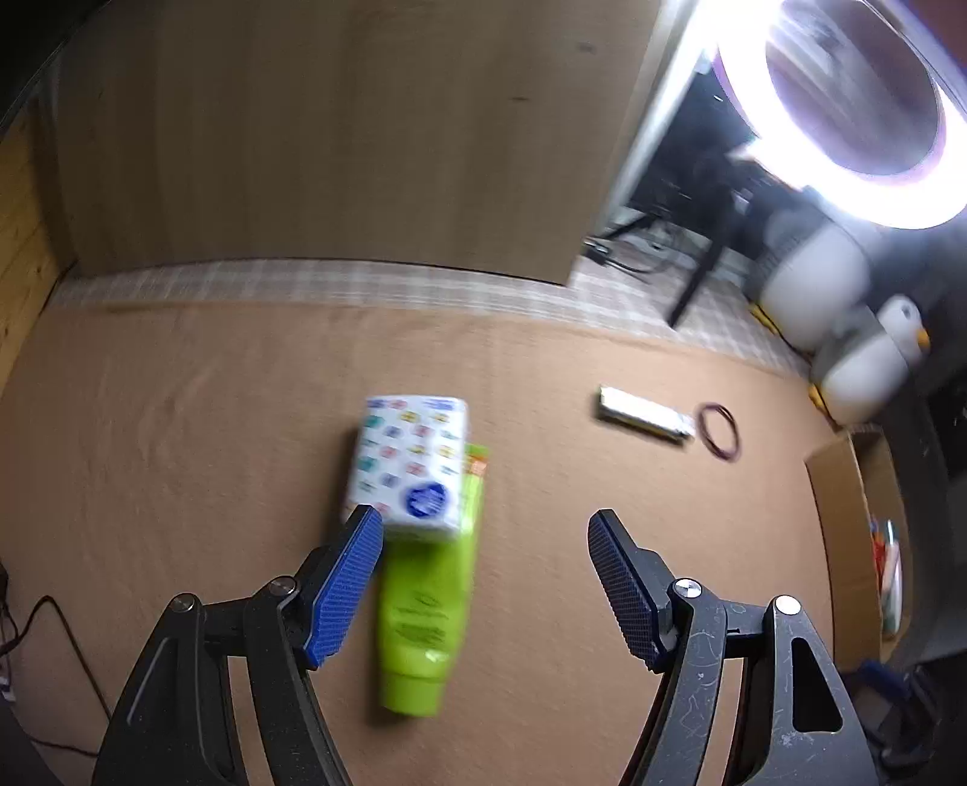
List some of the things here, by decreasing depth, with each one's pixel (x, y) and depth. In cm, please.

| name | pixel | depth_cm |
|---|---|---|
| black tripod | [729, 185] | 25.8 |
| white patterned box | [408, 458] | 17.7 |
| green tube | [426, 591] | 17.0 |

